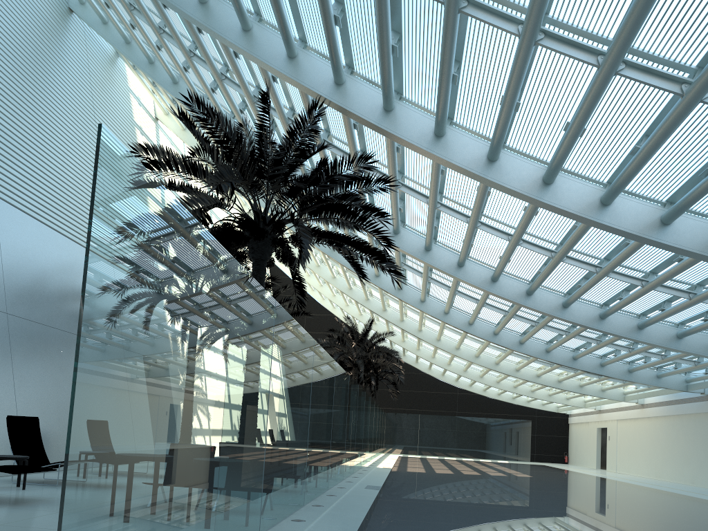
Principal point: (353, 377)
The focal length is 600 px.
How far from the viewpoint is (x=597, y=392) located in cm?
2691

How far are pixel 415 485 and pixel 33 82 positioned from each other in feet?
45.4

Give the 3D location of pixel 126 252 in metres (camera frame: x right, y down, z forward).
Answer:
(-1.25, -0.69, 3.32)

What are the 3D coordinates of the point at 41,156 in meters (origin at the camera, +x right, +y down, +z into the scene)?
(-7.58, -5.36, 14.61)

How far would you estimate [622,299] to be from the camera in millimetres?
13676

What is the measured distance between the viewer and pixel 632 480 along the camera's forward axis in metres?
23.2

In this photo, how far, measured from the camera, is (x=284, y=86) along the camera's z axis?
12515 mm

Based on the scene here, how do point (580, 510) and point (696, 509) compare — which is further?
point (696, 509)

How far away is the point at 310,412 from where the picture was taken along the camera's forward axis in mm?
9678

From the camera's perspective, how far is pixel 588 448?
3462 cm

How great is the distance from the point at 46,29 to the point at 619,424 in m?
27.9

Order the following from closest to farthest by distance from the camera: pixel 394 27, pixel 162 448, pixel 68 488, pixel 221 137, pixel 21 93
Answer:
pixel 68 488
pixel 162 448
pixel 394 27
pixel 221 137
pixel 21 93

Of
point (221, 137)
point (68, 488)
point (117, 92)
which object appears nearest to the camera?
point (68, 488)

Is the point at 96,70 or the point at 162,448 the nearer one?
the point at 162,448

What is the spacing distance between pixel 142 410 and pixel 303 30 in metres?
8.68

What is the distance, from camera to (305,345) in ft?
29.2

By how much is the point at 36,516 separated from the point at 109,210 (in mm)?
5330

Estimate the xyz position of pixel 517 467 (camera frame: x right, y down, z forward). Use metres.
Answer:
(8.13, 4.48, 29.97)

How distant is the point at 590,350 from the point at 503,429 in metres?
19.6

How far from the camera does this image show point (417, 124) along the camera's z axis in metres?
9.89

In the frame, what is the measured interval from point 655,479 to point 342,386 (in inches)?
687

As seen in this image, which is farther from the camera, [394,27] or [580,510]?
[580,510]

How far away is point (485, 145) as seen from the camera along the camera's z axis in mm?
9746
